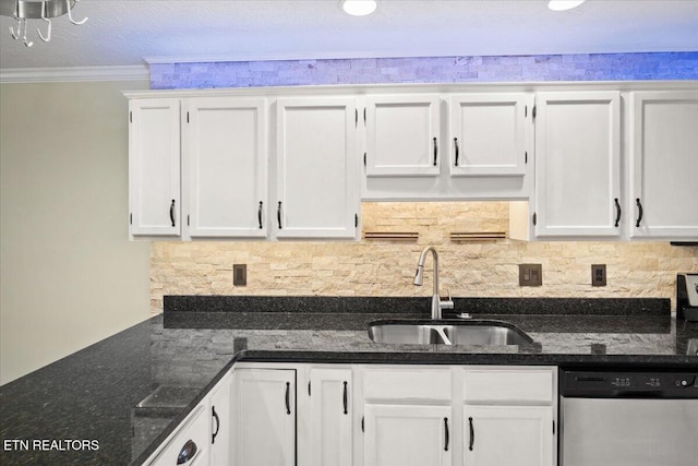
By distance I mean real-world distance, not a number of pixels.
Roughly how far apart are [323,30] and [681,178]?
74.8 inches

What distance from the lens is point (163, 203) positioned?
2.26 metres

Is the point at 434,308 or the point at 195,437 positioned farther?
the point at 434,308

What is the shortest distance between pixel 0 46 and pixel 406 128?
2.21m

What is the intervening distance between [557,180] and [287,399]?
64.3 inches

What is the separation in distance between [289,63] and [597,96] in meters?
1.64

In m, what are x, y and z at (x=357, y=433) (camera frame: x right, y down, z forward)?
(0.03, 0.84, 1.83)

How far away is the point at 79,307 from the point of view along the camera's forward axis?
8.78ft

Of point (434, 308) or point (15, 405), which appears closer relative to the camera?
point (15, 405)

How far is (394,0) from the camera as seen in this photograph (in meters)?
1.92

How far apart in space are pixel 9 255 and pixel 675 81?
3810mm

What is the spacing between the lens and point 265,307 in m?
2.52

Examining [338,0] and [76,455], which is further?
[338,0]

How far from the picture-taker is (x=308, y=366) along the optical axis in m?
1.85

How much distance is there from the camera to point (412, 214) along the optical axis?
2.50 m

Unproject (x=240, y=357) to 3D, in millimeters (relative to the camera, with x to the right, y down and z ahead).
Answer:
(-453, 518, 1827)

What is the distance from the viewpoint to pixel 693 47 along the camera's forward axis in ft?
7.86

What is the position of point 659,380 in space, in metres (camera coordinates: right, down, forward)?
(1.23, 0.58, 1.73)

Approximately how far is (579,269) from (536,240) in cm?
50

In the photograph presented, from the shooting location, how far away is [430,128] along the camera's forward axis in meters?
2.17

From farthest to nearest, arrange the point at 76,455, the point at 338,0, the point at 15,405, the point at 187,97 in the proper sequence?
1. the point at 187,97
2. the point at 338,0
3. the point at 15,405
4. the point at 76,455

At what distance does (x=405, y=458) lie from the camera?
5.95ft

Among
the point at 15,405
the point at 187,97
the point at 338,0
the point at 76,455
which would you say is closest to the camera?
the point at 76,455
